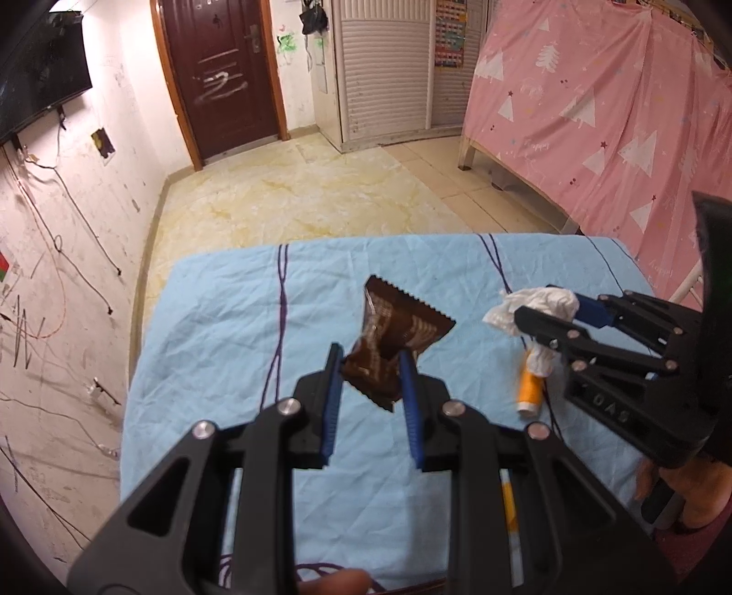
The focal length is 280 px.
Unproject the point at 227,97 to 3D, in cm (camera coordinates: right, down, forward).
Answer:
(-118.2, -158.8, 171.4)

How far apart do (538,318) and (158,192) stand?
8.189 ft

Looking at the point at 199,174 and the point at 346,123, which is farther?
the point at 199,174

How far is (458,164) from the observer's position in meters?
1.838

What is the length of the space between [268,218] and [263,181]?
467mm

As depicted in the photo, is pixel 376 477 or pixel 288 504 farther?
pixel 376 477

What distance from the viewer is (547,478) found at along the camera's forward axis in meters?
0.046

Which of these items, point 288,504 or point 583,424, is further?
point 583,424

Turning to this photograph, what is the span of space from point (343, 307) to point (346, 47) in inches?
76.23

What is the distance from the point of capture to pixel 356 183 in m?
1.709

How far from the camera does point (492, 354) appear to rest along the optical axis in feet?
0.670

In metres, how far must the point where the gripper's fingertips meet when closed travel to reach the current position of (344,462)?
0.084

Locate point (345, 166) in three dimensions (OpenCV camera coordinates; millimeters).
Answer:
(-177, -866, 1850)

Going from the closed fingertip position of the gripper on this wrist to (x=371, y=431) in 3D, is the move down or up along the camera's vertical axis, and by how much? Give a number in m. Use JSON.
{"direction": "down", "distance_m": 0.060}

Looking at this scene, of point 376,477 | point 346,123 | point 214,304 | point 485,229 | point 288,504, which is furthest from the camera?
point 346,123

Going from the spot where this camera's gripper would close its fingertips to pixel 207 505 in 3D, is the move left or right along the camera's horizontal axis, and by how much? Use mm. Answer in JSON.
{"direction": "left", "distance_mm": 38}

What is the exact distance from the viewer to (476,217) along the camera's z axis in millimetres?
1500

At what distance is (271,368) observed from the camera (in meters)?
0.200

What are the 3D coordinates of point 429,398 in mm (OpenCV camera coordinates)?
(19, 35, 84)

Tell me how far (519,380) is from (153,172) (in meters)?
2.573

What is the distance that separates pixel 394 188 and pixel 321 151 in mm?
786

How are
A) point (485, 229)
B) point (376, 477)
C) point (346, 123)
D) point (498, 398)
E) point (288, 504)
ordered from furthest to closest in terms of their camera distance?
1. point (346, 123)
2. point (485, 229)
3. point (498, 398)
4. point (376, 477)
5. point (288, 504)

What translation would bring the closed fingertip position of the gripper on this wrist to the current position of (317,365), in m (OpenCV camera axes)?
(-0.039, 0.021, 0.071)

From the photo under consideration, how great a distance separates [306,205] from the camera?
5.201ft

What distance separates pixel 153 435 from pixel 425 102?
96.43 inches

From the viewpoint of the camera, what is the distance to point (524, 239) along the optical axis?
0.282 metres

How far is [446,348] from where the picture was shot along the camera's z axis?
208mm
